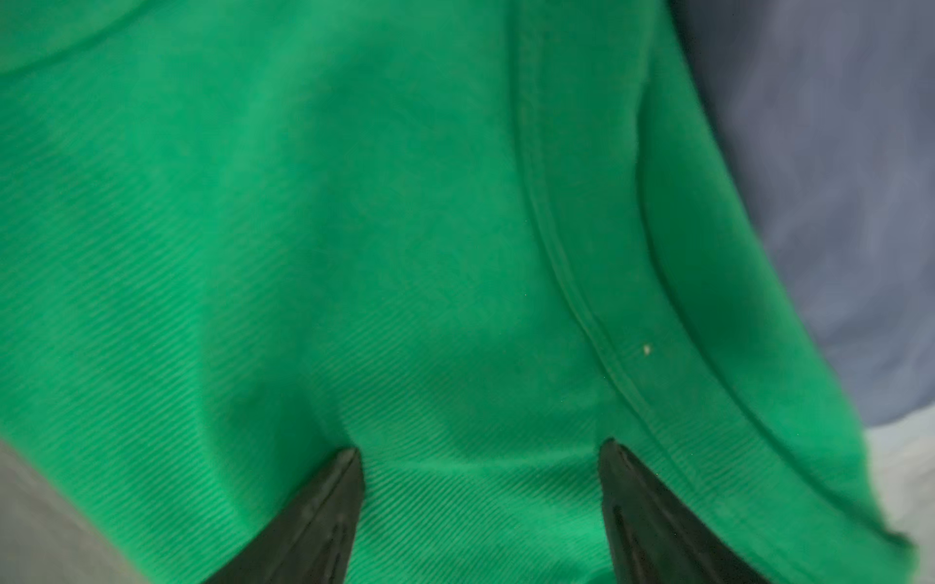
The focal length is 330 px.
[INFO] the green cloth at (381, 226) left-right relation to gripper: left
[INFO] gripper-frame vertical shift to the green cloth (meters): up: 0.064
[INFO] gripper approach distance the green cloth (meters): 0.014
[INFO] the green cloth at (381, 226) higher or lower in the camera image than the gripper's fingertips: higher
